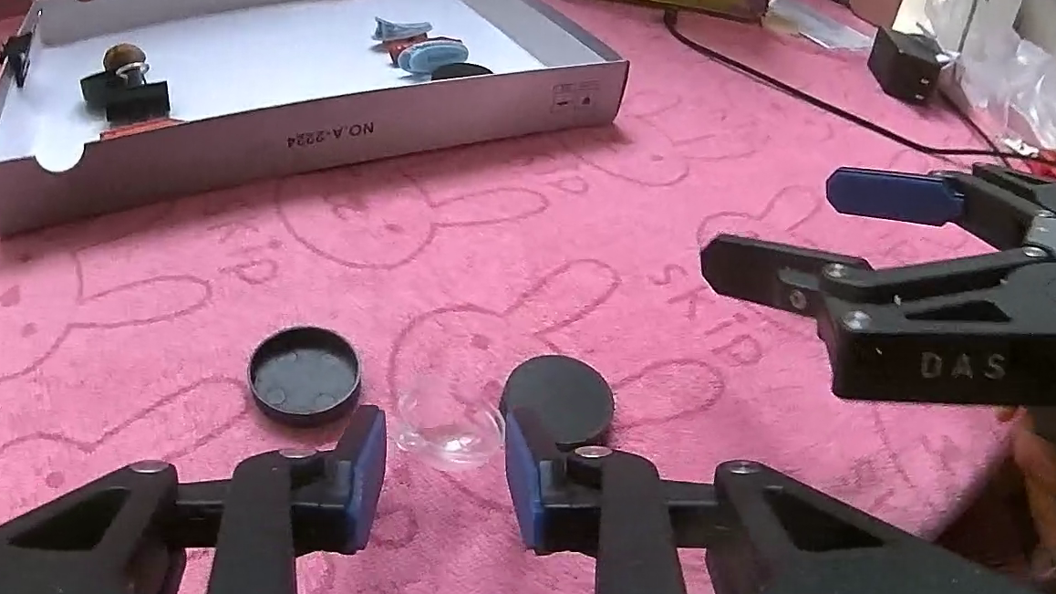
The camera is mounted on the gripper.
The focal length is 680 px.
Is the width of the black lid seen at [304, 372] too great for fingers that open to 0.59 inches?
Yes.
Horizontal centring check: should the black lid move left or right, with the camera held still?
Right.
